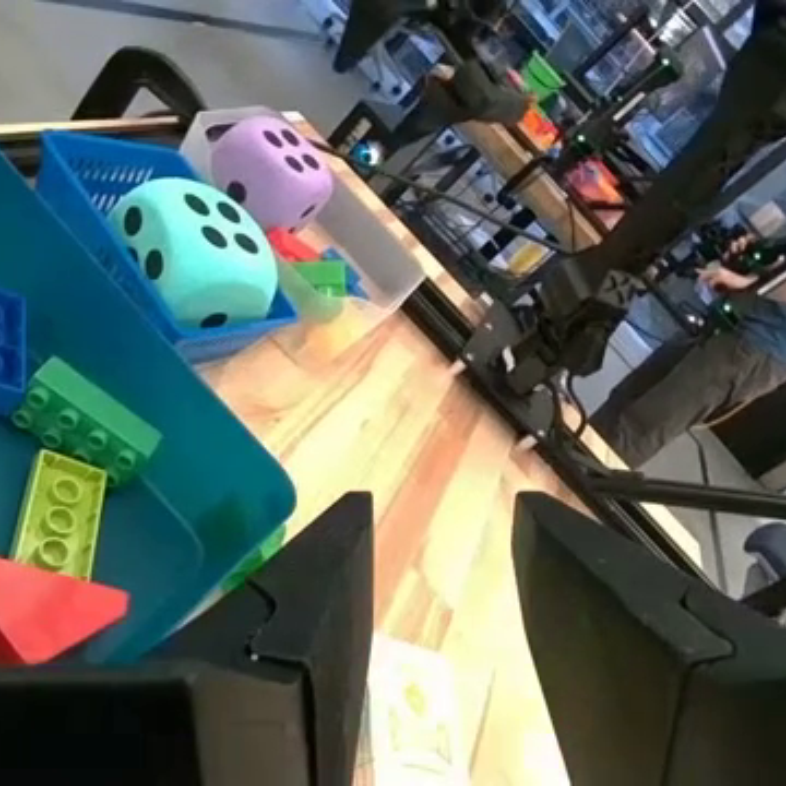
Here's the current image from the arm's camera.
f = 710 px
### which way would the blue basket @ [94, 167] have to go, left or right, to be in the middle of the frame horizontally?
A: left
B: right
B

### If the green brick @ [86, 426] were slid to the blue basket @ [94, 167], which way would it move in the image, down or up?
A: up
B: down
A

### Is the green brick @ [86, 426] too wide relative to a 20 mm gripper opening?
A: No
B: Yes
B

